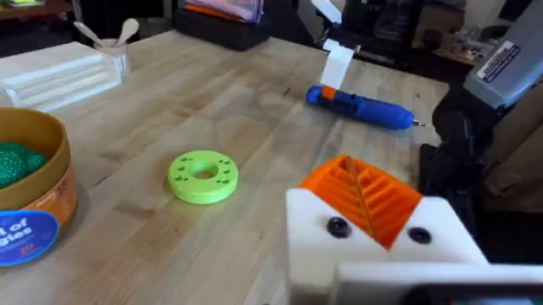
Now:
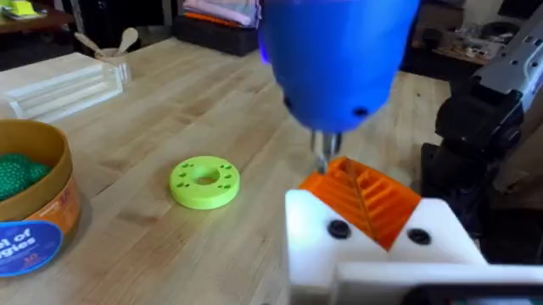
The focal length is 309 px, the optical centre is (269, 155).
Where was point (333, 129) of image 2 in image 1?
moved
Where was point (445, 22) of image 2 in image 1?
[445, 24]
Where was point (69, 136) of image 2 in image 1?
[68, 126]
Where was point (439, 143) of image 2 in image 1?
[437, 144]
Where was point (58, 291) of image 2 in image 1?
[53, 282]
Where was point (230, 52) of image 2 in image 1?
[231, 46]
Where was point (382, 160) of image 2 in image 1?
[381, 160]
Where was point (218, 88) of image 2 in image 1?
[218, 82]
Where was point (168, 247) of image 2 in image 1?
[165, 241]
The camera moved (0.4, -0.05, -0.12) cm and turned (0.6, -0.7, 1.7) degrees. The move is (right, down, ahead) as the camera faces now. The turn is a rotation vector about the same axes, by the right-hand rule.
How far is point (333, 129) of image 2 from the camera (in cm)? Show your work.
Same point in image 1: it moved, so can't triangulate
Depth by eye ≈ 10.2 cm
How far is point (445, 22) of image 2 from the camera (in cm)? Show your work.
Same point in image 1: (445, 24)
Lens distortion: small
Without the rotation = (445, 24) rotated by (-0.6, 0.7, -1.7) degrees = (445, 22)
Shift in x = 445 − 445 = 0 px, too small to triangulate
Depth by eye ≈ 147.5 cm
